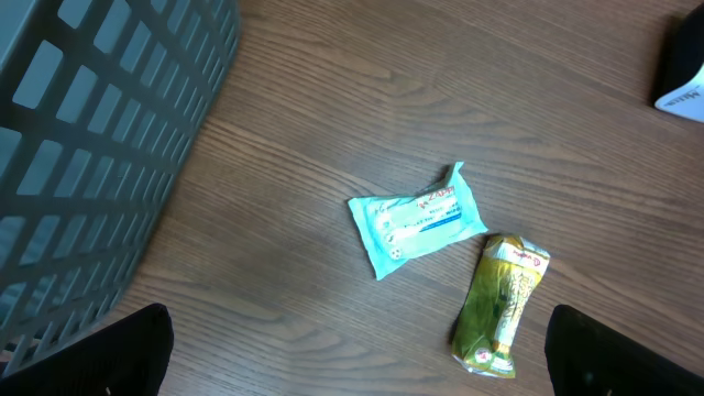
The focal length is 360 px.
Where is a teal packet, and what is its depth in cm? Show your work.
Position in the image: (409, 226)
Edge pixels: (363, 240), (473, 198)
Apparent span = sqrt((473 - 363)^2 + (240 - 198)^2) = 118 px
True span ≈ 12.3 cm
Distance = focal length * true span / apparent span = 360 * 12.3 / 118 = 37.5 cm
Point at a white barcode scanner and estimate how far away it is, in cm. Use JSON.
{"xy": [680, 100], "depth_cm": 38.9}
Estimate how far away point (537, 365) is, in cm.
38.7
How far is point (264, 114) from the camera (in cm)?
37.2
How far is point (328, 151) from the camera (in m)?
0.377
